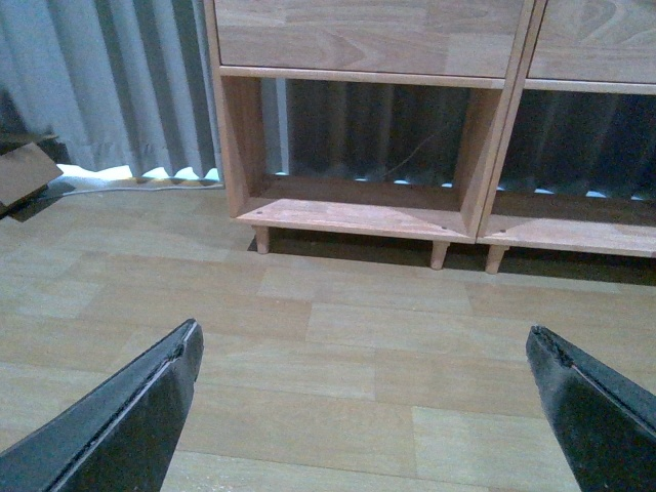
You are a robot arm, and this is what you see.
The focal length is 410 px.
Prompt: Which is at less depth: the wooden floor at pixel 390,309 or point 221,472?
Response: point 221,472

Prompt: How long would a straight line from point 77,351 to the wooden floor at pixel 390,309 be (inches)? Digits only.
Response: 25.1

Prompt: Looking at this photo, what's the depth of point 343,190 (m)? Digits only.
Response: 1.130

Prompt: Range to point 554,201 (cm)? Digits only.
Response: 109.6

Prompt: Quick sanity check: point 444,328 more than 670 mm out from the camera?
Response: yes

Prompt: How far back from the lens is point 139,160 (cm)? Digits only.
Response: 125.0

